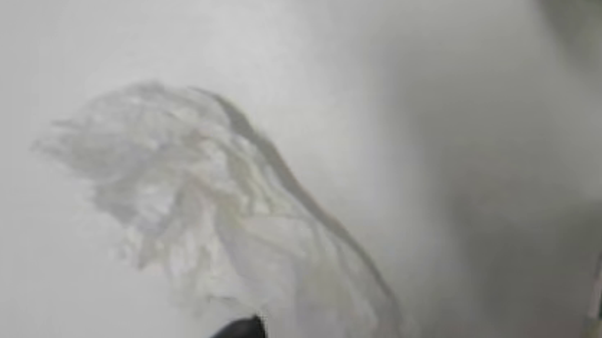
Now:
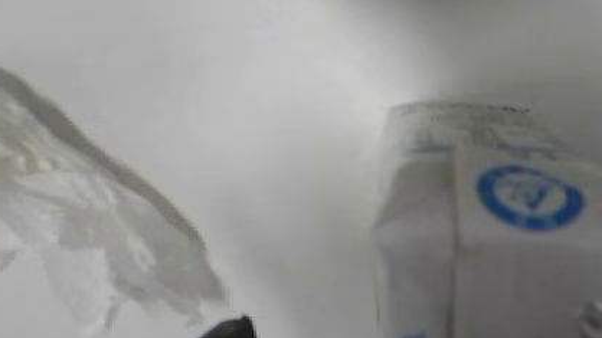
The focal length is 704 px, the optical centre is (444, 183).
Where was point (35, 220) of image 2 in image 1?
[265, 271]
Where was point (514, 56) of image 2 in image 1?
out of view
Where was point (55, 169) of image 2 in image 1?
[282, 215]
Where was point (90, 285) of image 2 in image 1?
out of view
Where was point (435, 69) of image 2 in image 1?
out of view
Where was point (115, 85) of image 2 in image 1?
[340, 131]
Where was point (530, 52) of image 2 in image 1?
out of view
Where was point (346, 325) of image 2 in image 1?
out of view
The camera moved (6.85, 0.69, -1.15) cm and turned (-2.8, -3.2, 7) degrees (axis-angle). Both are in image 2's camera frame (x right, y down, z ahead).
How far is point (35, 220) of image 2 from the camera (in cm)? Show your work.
Match in image 1: (265, 271)
Lens distortion: small
Without the rotation = (265, 271) rotated by (2.8, 3.2, -7) degrees = (317, 254)
Shift in x = 317 - 35 = 282 px
Pixels from centre = 317 - 444 = -127 px
Depth = (focal length * move right - pixels from centre * move ahead) / shift = (704 * 6.85 - (-127) * (-1.15)) / 282 = (4822.4 - 146.05) / 282 = 4676.35 / 282 = 16.6 cm
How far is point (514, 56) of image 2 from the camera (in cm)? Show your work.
Match in image 1: out of view, so can't triangulate
Depth ≈ 18.8 cm
